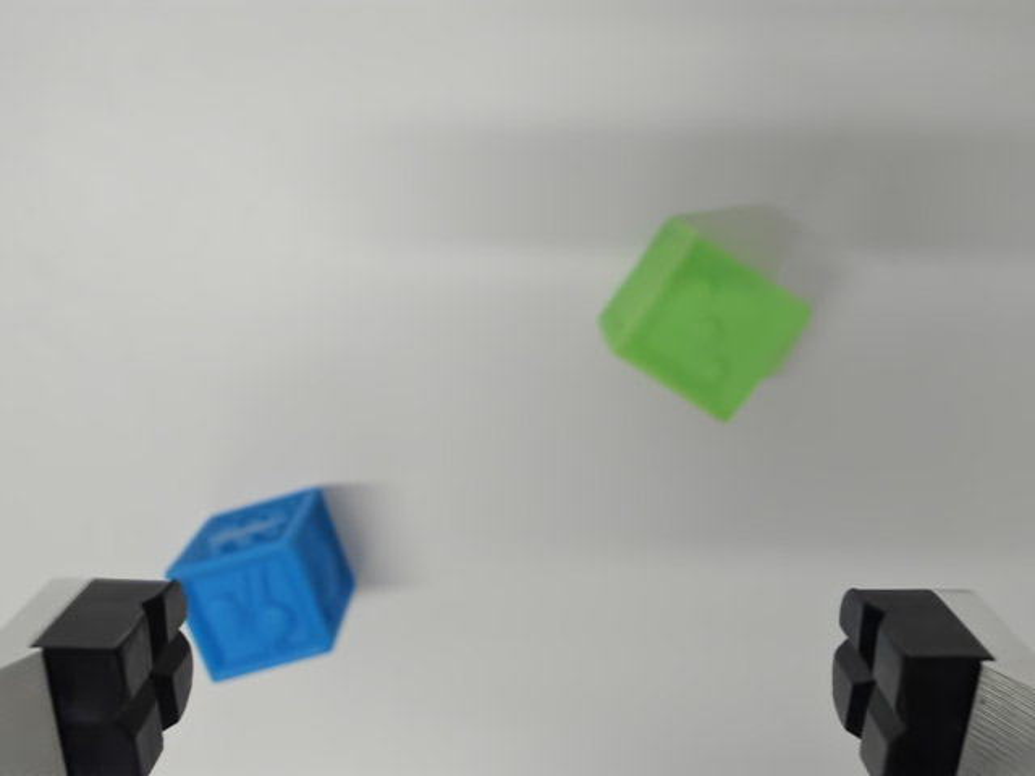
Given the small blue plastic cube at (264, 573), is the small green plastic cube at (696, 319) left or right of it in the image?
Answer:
right
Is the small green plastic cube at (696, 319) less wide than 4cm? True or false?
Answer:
False
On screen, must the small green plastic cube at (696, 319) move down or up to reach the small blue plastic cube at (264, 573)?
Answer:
down
